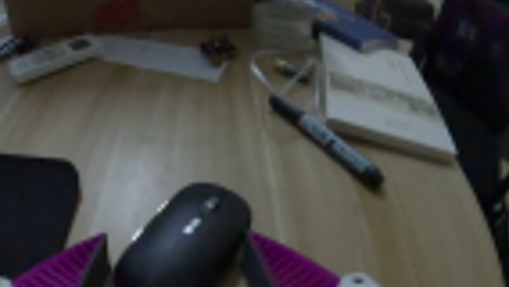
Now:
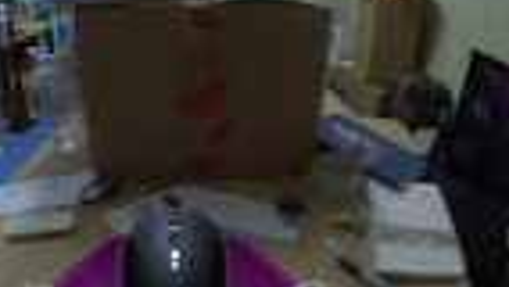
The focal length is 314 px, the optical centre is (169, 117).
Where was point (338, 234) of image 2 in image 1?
[275, 79]
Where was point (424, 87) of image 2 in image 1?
out of view
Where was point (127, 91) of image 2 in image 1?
out of view
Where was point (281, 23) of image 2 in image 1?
out of view
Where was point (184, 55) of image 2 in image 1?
out of view
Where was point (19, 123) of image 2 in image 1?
out of view
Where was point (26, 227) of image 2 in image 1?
out of view
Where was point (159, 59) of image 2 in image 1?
out of view
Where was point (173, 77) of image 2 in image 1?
out of view
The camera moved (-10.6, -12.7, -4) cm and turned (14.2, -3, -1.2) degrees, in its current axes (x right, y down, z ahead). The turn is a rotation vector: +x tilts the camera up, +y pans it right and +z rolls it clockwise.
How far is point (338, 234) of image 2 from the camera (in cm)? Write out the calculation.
Same point in image 1: (275, 79)
Lens distortion: too large to triangulate
Depth ≈ 39.8 cm
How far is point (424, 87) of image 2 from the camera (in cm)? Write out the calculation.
Same point in image 1: out of view, so can't triangulate
Depth ≈ 130.0 cm
